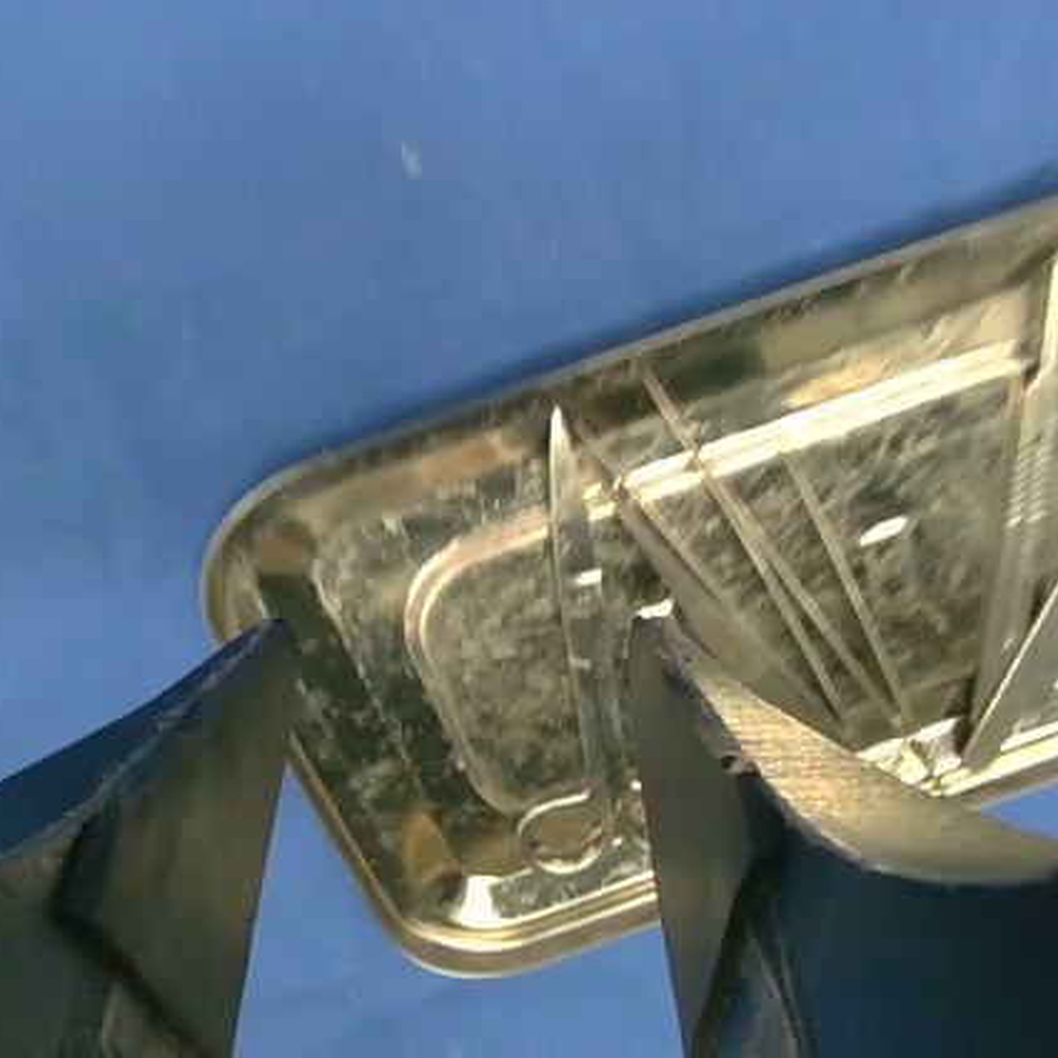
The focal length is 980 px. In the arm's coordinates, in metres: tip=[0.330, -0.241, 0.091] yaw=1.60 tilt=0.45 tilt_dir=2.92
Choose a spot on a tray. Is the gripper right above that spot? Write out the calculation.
Tray: at (328, 610)
Where the gripper would land: (438, 461)
Offset right in the picture ≈ -0.026 m
Offset up in the picture ≈ -0.037 m
Picture right, in the arm's axes = (cos(yaw), sin(yaw)) = (cos(1.60), sin(1.60)) = (-0.029, 1.000)
Picture up, in the arm's axes = (-sin(yaw), cos(yaw)) = (-1.000, -0.029)
Move = offset right · picture right + offset up · picture up = -0.026 · (-0.029, 1.000) + (-0.037) · (-1.000, -0.029) = (0.038, -0.025) m
Target = tip + move = (0.330, -0.241) + (0.038, -0.025) = (0.368, -0.266) m
Distance to move = √(0.038² + (-0.025)²) = 0.045 m
Lined up (within 0.02 m)? 0.045 ≥ 0.02, so no
